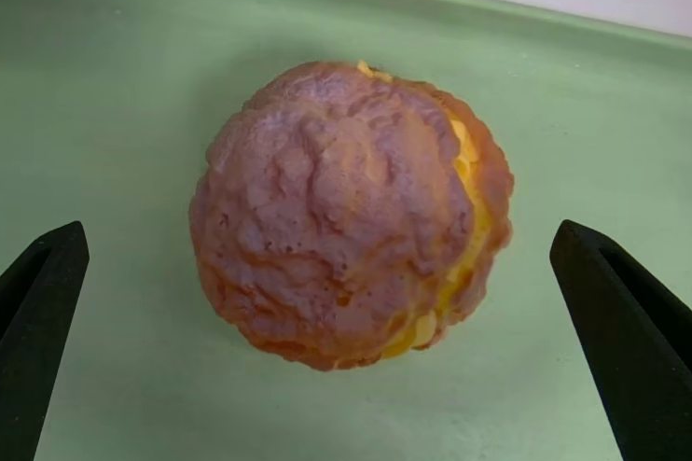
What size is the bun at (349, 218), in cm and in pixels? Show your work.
Physical size ≈ 7.0 cm
Opposite edges: (205, 170), (491, 266)
Size in the image = √((491 − 205)² + (266 − 170)²) = 302 px
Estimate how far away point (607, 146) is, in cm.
17.4
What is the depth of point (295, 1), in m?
0.173
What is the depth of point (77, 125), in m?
0.174
